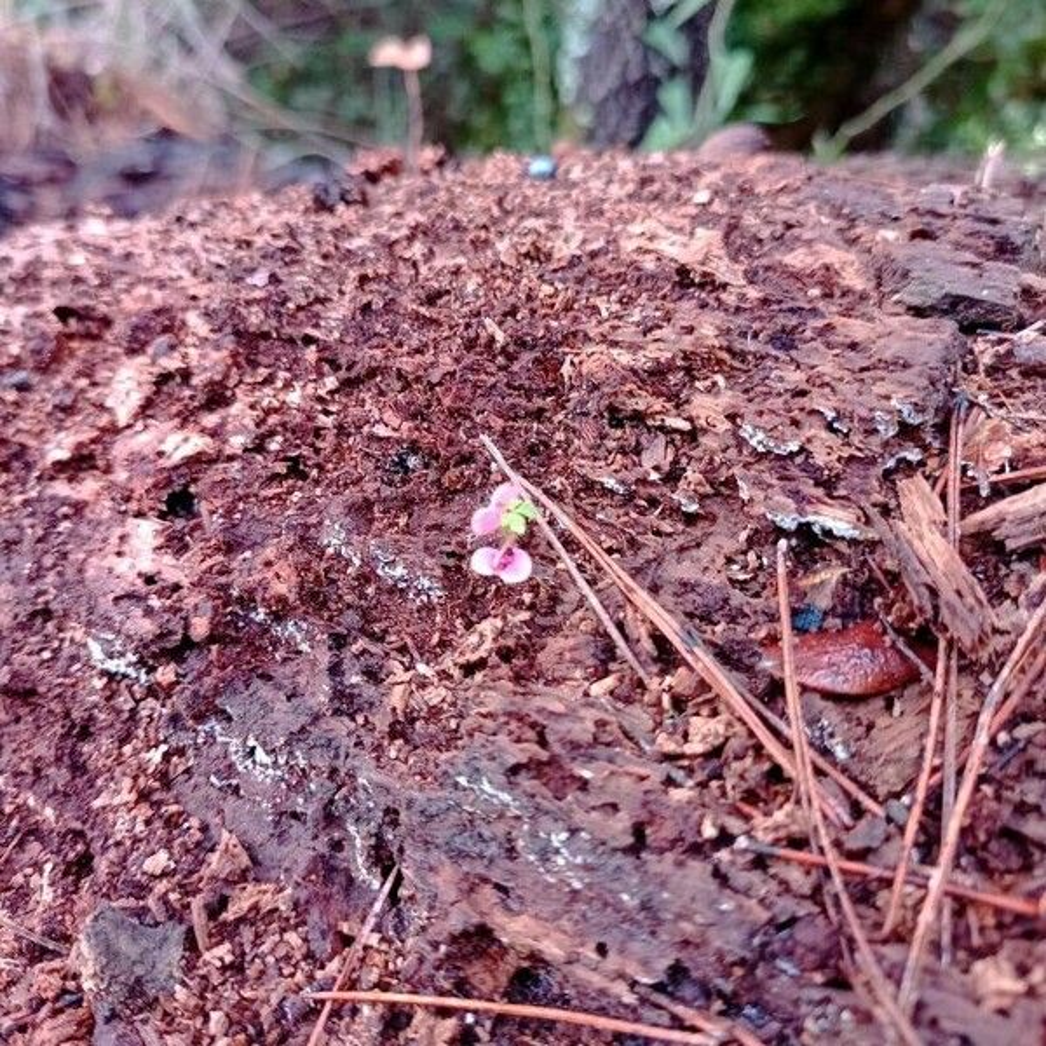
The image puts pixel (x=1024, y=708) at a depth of 0.235 m.
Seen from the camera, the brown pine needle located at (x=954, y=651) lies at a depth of 0.245 m.
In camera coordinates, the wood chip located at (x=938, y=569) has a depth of 0.251 m.
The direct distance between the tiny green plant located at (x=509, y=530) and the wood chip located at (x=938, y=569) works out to 0.076 m.
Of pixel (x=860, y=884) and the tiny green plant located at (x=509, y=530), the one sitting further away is the tiny green plant located at (x=509, y=530).
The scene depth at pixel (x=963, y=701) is 0.240 m.
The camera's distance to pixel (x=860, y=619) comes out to 0.254 m.
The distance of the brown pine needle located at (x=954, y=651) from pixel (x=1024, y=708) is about 0.015 m.
